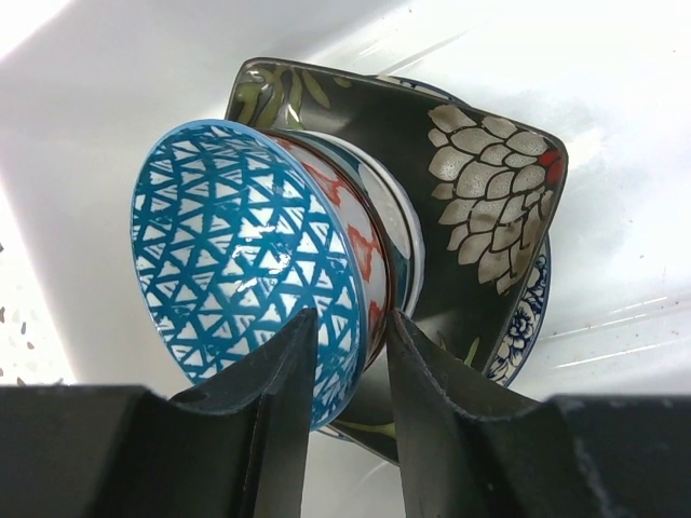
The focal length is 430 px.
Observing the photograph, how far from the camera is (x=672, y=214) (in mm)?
242

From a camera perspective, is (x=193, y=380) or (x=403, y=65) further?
(x=403, y=65)

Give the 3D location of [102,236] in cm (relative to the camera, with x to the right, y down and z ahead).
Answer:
(-15.0, -1.7, 25.0)

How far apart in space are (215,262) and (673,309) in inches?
10.24

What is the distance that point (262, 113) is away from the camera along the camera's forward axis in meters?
0.254

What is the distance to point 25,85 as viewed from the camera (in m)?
0.210

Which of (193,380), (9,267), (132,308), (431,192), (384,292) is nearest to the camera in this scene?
(384,292)

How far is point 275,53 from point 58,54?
0.124 metres

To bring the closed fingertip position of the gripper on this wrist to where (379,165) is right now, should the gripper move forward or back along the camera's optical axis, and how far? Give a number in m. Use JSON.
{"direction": "forward", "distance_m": 0.035}

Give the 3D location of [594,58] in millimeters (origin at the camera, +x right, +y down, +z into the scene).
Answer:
(138, -119, 242)

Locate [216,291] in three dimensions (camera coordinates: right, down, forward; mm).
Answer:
(-62, 12, 193)

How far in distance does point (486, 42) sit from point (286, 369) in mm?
250

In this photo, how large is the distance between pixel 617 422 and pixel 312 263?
0.169 m

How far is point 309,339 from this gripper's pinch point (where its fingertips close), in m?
0.030

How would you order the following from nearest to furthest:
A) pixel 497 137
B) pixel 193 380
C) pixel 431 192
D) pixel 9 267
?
1. pixel 193 380
2. pixel 497 137
3. pixel 431 192
4. pixel 9 267

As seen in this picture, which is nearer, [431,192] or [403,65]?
[431,192]

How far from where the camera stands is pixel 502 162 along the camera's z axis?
20.9 cm

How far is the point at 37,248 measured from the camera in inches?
8.58

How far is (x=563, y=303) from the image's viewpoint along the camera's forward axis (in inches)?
10.57

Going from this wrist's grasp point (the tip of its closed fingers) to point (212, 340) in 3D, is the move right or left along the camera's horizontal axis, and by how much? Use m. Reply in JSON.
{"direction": "left", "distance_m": 0.062}

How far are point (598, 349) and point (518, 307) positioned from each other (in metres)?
0.091

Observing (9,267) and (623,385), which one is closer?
(623,385)

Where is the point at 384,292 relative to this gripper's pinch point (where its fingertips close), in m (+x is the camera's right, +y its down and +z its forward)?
(0.012, -0.008, 0.004)

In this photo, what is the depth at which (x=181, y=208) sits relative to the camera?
180mm

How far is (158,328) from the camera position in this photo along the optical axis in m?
0.182

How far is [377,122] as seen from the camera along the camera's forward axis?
23.2cm

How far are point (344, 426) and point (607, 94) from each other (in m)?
0.247
